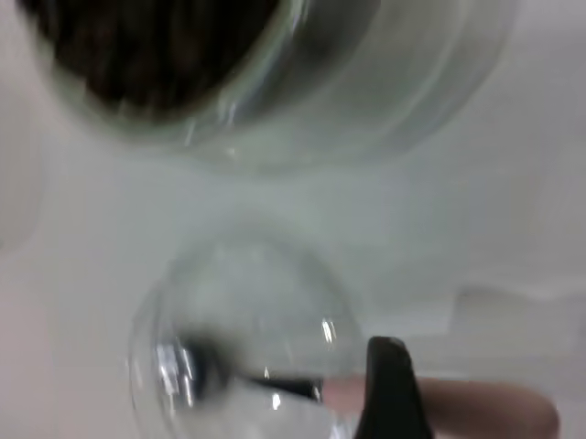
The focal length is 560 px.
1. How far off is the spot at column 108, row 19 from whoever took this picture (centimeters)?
12.9 cm
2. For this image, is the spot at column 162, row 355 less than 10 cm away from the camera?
no
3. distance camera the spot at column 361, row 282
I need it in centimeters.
18.0 cm
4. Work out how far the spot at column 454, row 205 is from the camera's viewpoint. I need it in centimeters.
16.2 cm
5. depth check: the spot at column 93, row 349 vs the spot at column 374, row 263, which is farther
the spot at column 93, row 349
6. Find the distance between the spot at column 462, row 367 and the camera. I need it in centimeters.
16.5 cm
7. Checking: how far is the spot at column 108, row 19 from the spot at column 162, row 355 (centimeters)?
14.4 cm
